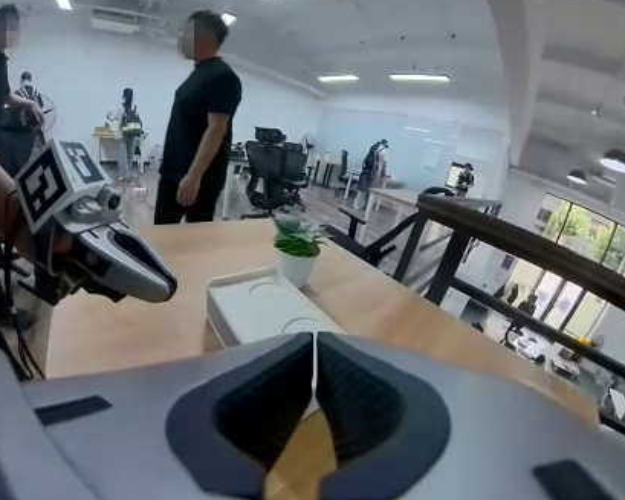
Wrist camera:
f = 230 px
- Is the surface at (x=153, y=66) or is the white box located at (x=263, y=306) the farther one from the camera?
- the surface at (x=153, y=66)
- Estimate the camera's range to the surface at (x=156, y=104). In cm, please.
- approximately 367.2 cm
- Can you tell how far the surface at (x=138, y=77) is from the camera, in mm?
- approximately 3199 mm
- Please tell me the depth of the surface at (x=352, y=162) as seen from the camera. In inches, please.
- approximately 227.4 in
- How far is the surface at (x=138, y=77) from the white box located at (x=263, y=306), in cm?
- approximately 566.1 cm
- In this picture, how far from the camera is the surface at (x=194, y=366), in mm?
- approximately 70 mm
